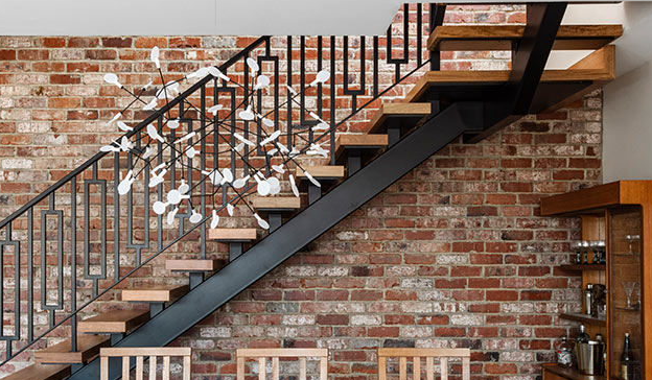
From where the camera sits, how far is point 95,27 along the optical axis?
3694 mm

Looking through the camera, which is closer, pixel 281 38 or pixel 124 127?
pixel 124 127

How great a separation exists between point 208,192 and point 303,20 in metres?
1.60

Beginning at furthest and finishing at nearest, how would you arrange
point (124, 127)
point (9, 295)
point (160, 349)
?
1. point (9, 295)
2. point (160, 349)
3. point (124, 127)

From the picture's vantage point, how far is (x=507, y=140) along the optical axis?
5049mm

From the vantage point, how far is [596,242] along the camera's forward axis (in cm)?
464

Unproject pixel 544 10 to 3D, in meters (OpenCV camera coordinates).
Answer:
(1.04, -0.85, 3.59)

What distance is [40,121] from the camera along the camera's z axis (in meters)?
4.86

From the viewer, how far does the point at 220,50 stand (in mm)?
4997

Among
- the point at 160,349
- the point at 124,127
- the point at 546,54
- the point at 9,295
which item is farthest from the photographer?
the point at 9,295

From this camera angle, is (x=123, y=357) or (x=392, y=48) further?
(x=392, y=48)

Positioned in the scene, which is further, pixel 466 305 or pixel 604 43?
pixel 466 305

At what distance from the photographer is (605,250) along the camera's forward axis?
173 inches

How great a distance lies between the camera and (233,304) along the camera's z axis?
4.78 metres

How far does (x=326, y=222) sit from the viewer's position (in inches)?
166

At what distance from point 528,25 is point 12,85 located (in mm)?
3404

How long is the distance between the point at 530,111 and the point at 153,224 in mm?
2550

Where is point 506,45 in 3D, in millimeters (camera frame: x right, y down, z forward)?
(984, -787, 4092)

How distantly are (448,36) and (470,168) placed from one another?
143cm

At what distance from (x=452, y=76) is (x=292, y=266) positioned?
173 cm

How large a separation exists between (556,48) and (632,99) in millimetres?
1054

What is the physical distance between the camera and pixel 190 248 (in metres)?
4.86

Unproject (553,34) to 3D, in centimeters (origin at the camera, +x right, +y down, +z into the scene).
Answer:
(110, -75, 365)
